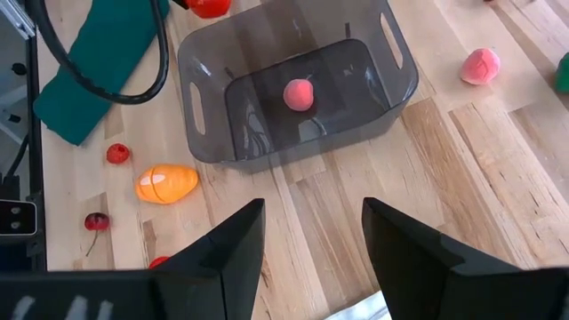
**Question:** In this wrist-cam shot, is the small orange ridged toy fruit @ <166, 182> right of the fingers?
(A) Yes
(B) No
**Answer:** B

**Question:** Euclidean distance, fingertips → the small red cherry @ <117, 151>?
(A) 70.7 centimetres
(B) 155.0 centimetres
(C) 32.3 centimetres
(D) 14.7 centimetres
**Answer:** C

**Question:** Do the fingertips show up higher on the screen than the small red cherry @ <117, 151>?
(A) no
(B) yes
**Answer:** A

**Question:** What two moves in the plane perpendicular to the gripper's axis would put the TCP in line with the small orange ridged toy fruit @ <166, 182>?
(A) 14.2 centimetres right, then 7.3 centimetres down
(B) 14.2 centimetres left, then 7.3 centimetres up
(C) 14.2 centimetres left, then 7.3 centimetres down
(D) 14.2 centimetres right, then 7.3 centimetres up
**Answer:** C

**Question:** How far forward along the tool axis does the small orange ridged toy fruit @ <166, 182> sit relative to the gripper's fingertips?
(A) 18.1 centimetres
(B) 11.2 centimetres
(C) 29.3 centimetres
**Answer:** A

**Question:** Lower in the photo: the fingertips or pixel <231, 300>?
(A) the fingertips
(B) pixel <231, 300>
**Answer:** B

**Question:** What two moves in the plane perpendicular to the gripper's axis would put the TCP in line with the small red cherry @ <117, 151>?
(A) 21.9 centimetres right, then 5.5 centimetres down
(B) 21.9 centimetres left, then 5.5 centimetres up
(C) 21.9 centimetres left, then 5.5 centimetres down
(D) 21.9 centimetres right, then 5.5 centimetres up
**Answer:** C

